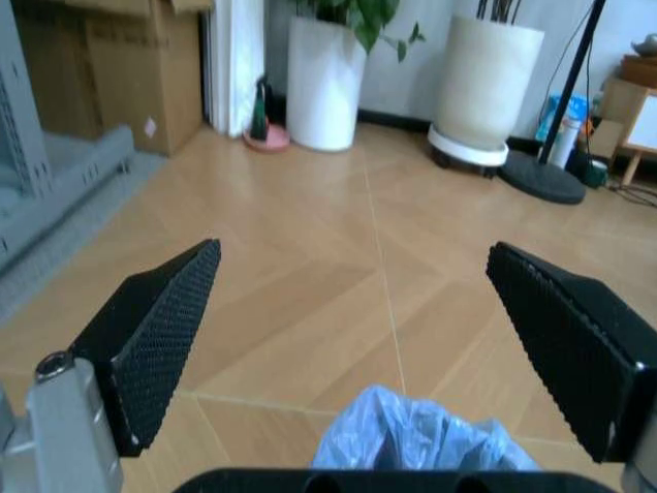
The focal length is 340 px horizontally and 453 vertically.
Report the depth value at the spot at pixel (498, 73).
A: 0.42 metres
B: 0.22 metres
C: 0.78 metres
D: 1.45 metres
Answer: D
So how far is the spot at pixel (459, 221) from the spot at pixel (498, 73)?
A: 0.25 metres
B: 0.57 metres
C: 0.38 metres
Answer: B
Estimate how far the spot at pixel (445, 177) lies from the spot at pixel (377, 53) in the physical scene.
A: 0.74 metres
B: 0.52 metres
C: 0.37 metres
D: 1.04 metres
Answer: A
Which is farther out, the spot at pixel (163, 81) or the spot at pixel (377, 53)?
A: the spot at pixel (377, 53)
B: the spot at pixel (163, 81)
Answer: A
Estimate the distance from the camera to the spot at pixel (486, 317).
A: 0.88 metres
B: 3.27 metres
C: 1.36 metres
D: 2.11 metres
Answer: A
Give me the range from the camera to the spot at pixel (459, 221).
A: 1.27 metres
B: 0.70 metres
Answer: A
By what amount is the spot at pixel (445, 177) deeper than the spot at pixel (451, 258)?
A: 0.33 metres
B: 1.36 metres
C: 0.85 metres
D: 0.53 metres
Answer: D
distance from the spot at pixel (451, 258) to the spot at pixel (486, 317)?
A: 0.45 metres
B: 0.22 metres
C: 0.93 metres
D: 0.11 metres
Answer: B
